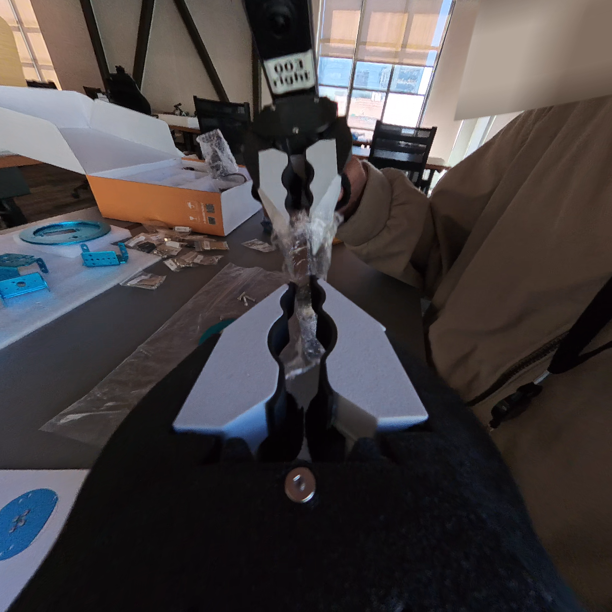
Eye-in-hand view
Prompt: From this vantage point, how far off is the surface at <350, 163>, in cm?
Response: 26.9 cm

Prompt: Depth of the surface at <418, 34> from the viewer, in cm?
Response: 453.4 cm

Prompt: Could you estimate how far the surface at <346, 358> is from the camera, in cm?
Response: 8.4 cm

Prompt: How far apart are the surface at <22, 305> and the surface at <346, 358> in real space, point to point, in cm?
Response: 42.8 cm

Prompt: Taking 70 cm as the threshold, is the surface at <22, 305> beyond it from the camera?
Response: no

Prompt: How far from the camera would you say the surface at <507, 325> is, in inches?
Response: 9.6 in

